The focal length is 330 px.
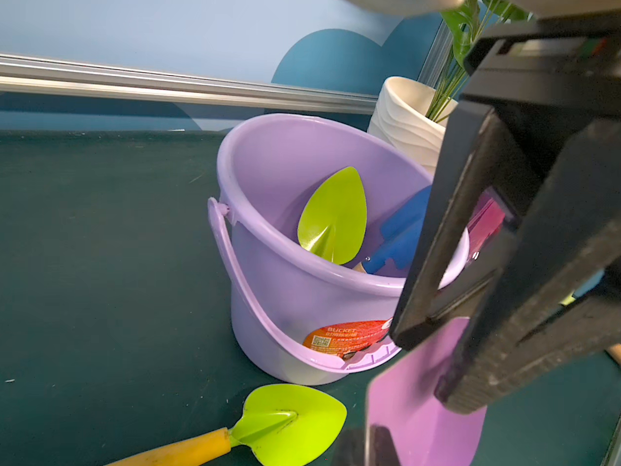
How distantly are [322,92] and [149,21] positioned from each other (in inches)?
11.14

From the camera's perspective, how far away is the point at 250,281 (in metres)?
0.232

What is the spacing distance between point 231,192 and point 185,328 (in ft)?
0.590

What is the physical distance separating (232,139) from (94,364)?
204 mm

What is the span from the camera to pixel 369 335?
9.45 inches

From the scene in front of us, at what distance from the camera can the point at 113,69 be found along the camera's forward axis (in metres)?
0.471

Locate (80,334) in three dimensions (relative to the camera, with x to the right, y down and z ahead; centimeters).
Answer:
(-18.7, 8.0, 31.1)

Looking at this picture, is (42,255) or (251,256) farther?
(42,255)

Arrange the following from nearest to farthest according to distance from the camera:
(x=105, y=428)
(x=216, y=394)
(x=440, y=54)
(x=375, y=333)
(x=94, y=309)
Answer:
(x=375, y=333), (x=105, y=428), (x=216, y=394), (x=94, y=309), (x=440, y=54)

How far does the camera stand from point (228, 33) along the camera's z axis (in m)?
0.530

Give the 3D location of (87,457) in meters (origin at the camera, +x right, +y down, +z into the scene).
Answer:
(-0.151, 0.146, 0.254)

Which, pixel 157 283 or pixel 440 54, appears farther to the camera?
pixel 440 54

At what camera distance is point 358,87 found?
70.1cm

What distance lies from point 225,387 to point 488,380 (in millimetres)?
263

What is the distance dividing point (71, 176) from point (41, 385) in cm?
23.4

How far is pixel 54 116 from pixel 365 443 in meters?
0.547

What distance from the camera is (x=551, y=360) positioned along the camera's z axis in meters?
0.088

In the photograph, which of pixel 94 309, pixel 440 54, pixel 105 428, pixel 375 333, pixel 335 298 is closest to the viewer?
pixel 335 298

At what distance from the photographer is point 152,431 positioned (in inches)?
10.68

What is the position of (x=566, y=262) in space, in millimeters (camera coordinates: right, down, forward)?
(60, 7, 68)

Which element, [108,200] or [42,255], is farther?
[108,200]

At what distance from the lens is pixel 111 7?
0.458m

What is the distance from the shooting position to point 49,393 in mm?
277
